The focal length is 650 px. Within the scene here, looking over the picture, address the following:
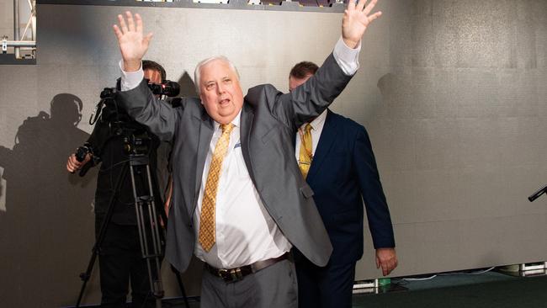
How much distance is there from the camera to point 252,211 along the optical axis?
2.09m

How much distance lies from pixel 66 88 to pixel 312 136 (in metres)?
2.12

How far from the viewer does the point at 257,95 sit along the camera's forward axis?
2.21 meters

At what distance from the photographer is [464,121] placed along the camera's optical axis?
16.8 feet

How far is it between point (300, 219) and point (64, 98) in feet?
9.23

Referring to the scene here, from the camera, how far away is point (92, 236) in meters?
4.42

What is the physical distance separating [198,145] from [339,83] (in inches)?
20.2

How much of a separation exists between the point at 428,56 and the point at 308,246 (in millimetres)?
3321

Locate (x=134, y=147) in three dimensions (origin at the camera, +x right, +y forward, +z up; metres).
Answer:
(-0.63, 2.96, 0.03)

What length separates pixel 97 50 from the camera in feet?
14.5

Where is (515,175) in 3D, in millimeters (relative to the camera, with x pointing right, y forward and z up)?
(1939, 5238, -172)

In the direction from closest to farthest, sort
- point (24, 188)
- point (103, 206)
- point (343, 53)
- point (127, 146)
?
point (343, 53)
point (127, 146)
point (103, 206)
point (24, 188)

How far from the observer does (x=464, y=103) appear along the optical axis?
16.8ft

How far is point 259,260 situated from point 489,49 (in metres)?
3.72

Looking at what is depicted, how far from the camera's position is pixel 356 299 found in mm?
4648

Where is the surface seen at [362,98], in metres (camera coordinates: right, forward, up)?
(0.66, 4.87, 0.42)

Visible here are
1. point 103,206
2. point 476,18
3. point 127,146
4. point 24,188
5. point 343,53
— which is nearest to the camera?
point 343,53

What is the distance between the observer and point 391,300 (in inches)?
179

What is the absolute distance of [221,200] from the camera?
2113mm

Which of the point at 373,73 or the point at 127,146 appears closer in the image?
the point at 127,146

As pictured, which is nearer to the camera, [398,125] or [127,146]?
[127,146]

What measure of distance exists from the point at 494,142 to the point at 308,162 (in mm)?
2749
